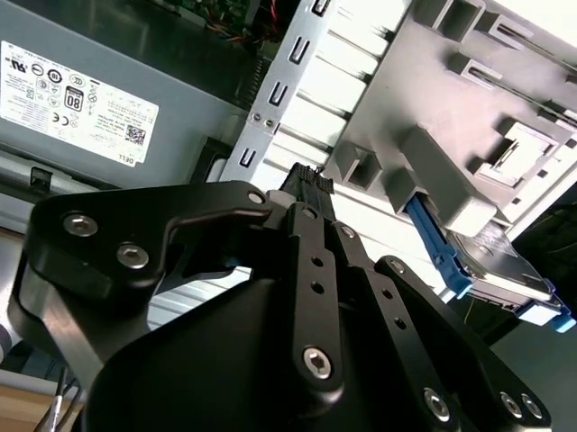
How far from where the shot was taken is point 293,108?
35.0 centimetres

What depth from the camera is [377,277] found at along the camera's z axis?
0.10 meters

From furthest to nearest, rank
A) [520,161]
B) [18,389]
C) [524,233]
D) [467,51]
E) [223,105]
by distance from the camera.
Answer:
[524,233] → [18,389] → [520,161] → [467,51] → [223,105]

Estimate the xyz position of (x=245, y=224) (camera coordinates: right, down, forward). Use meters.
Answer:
(-0.013, 0.003, 0.108)

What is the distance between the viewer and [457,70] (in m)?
0.31

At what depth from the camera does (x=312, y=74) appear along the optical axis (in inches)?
13.08

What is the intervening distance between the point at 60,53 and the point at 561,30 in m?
0.39

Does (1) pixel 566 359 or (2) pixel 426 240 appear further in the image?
(1) pixel 566 359

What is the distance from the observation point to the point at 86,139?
0.20 m

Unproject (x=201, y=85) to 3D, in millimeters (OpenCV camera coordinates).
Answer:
(-46, -70, 192)

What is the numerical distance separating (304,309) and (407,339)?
0.083 ft

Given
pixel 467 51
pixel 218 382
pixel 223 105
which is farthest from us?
pixel 467 51

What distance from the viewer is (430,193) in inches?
11.48

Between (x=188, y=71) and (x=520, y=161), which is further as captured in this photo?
(x=520, y=161)

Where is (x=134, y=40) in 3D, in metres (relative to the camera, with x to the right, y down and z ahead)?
(-0.085, -0.097, 0.197)

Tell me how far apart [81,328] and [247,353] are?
0.102ft

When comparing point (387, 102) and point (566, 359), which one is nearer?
point (387, 102)

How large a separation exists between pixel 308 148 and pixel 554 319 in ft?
0.88

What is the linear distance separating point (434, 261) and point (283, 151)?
18.3 cm

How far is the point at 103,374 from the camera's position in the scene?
54 mm

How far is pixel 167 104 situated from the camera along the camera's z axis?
0.19 metres

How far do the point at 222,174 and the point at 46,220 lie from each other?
13.2 cm

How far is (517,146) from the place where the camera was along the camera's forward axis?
1.167 feet
